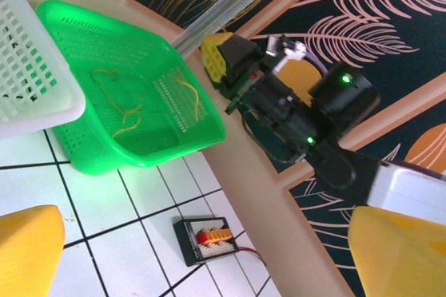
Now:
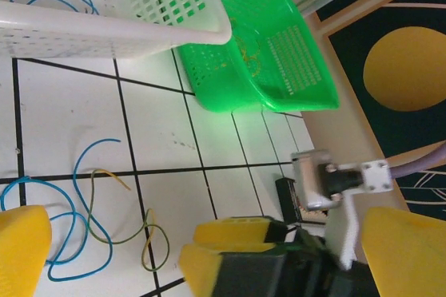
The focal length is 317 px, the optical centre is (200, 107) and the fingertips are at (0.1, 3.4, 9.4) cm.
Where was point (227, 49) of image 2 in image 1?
[86, 120]
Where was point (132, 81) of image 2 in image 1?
out of view
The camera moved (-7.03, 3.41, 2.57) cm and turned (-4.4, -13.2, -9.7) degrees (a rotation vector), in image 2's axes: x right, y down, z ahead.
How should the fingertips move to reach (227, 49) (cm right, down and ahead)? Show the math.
Match in image 1: (86, 120)
Lens distortion: small
Without the rotation = (86, 120) rotated by (4.4, 13.2, 9.7) degrees = (165, 83)
Disparity in x = 165 − 227 = -62 px
Pixels from centre = 165 − 200 = -35 px
Depth = (focal length × move right − pixels from centre × move ahead) / disparity = (317 × (-7.03) − (-35) × 2.57) / (-62) = (-2228.51 − (-89.95)) / (-62) = -2138.56 / (-62) = 34.5 cm
Right of the camera = (x − centre x) × depth / focal length = (227 − 200) × 34.5 / 317 = 2.9 cm
Down from the camera = (y − centre y) × depth / focal length = (49 − 107) × 34.5 / 317 = -6.3 cm
From the fingertips = (right, down, depth) − fingertips = (2.9, -6.3, 34.5) − (0.1, 3.4, 9.4) = (2.8, -9.7, 25.1) cm
Between the fingers? no
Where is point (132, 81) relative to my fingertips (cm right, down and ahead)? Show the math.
Match in image 1: out of view, so can't triangulate
Estimated depth ≈ 34.1 cm
Right of the camera = (x − centre x) × depth / focal length = (132 − 200) × 34.1 / 317 = -7.3 cm
Down from the camera = (y − centre y) × depth / focal length = (81 − 107) × 34.1 / 317 = -2.8 cm
From the fingertips = (right, down, depth) − fingertips = (-7.3, -2.8, 34.1) − (0.1, 3.4, 9.4) = (-7.4, -6.2, 24.7) cm
Between the fingers? no
